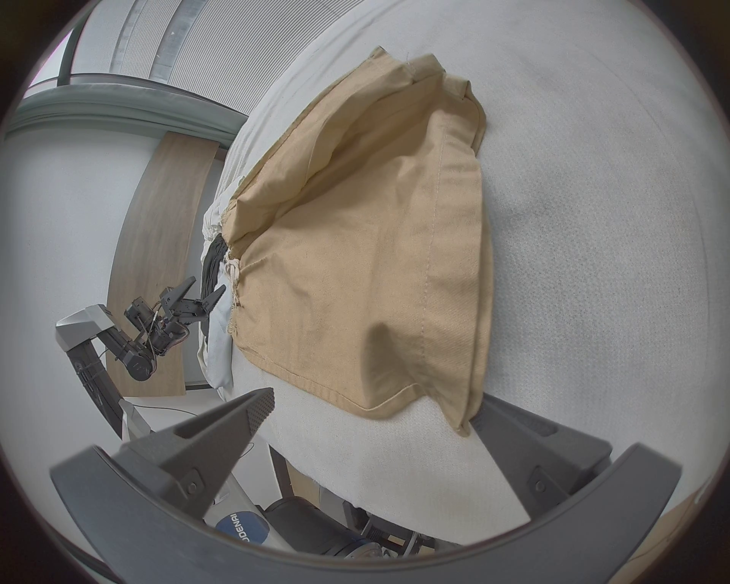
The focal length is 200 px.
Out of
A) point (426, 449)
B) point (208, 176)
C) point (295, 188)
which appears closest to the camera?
point (426, 449)

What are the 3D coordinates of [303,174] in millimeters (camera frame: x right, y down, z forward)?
(-56, -109, 161)

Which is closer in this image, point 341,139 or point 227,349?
point 341,139

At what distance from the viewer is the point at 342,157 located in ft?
0.503

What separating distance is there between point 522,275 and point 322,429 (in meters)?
0.219

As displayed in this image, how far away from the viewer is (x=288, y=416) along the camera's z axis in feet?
0.731

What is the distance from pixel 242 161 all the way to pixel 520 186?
2.501 ft

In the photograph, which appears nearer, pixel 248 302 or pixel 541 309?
pixel 541 309

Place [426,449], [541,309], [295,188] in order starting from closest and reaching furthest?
[541,309], [426,449], [295,188]

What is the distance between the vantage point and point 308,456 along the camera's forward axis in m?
0.196

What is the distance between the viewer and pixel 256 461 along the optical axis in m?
0.888

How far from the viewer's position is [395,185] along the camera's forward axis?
136mm

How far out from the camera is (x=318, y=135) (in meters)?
0.124

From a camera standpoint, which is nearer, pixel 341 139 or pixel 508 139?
pixel 508 139

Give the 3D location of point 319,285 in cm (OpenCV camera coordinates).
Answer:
(-4.3, -0.7, 18.9)

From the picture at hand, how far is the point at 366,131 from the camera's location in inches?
5.13

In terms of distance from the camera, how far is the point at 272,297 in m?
0.269

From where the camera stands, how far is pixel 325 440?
17.6 cm

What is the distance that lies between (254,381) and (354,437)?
23.7 centimetres

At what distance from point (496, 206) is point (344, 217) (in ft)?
0.402

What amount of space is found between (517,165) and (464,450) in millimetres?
175

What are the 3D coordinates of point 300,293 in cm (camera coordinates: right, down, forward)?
(-7.0, 0.1, 21.1)

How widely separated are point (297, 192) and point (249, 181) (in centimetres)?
29.1
